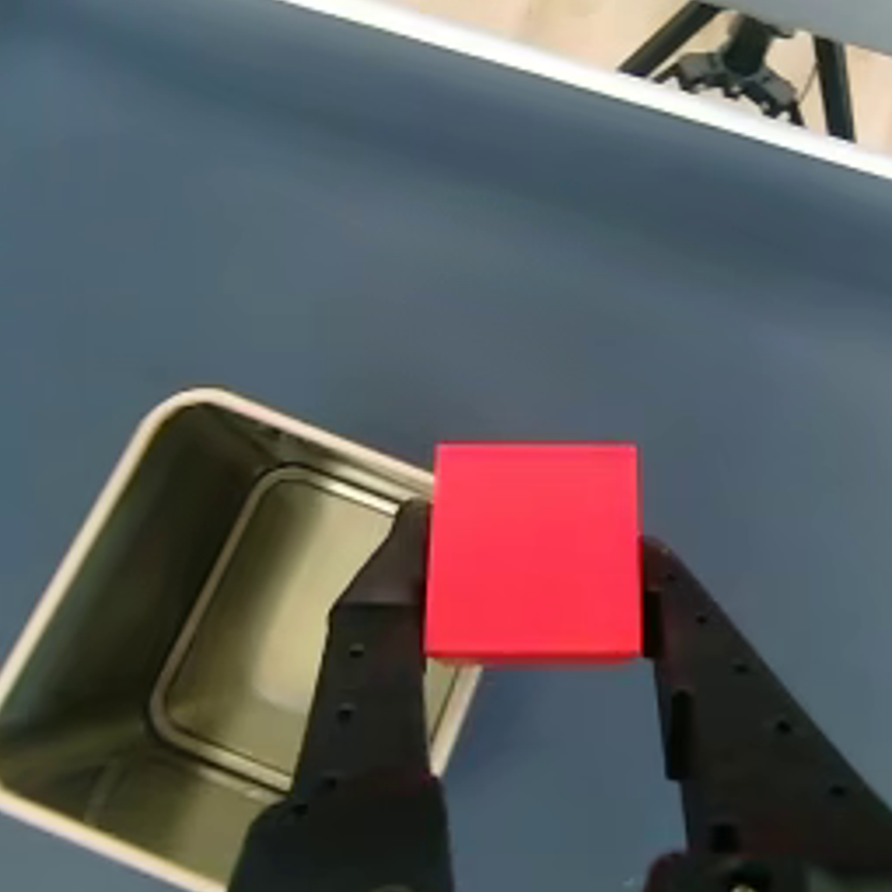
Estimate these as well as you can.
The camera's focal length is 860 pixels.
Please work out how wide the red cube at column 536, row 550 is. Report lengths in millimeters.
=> 31 mm
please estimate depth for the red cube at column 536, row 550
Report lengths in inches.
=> 5.0 in
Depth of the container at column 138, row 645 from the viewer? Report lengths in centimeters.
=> 21.0 cm
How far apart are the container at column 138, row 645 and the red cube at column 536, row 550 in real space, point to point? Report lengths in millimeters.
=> 137 mm
